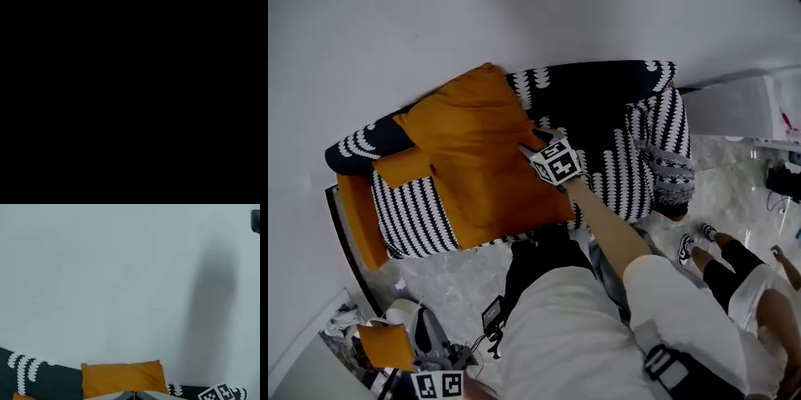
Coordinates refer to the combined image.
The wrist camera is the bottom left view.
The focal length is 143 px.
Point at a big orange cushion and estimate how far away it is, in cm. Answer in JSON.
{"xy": [122, 378], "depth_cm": 55.4}
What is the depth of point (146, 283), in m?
0.556
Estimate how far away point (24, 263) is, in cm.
50.4
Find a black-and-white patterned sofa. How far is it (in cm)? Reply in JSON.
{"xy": [35, 376], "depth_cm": 60.1}
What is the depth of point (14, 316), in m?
0.576
